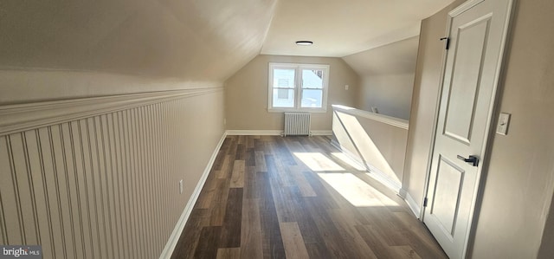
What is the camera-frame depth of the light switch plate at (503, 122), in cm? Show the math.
Edge pixels: (505, 112), (501, 134)
True size across the line of sight ≈ 13.8 cm
Size in the image = √((505 - 501)² + (134 - 112)²) = 22 px
Focal length ≈ 250 px
Depth = focal length · true size / size in the image = 250 · 13.8 / 22 = 156.8 cm
